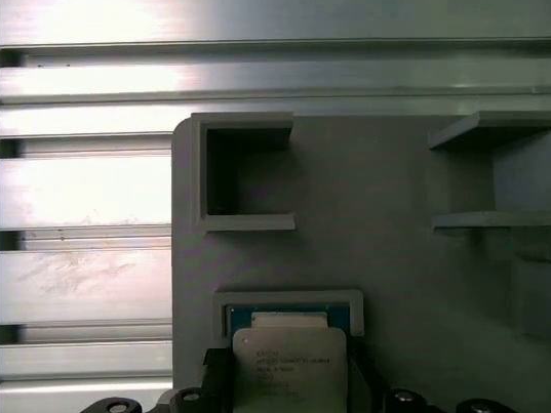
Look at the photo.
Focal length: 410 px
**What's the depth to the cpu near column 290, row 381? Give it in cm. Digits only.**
14.9

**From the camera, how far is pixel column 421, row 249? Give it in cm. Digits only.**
17.0

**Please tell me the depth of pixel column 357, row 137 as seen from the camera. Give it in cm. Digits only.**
17.2

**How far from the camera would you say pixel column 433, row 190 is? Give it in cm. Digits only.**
17.2

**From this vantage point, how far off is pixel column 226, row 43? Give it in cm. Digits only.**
17.8

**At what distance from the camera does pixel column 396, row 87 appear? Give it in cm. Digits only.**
18.1

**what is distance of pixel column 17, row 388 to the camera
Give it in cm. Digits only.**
16.8

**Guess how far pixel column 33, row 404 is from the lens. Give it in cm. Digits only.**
16.8

